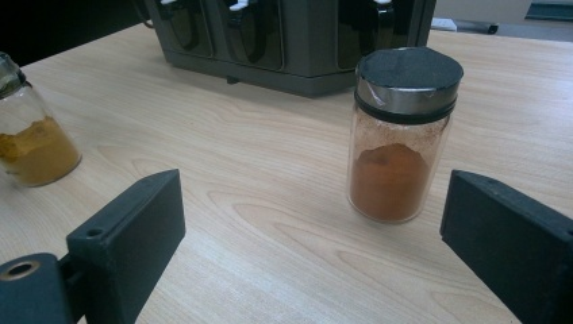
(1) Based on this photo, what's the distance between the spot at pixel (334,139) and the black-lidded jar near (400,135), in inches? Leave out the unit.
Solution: 5.5
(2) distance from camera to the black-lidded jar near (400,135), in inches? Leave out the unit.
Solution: 6.9
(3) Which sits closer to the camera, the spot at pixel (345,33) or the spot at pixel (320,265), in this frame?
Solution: spot at pixel (320,265)
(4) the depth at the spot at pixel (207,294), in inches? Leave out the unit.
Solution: 7.6
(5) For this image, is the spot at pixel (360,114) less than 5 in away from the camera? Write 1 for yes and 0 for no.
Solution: 0
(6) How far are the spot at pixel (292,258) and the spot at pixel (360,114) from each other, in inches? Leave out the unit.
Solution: 4.4
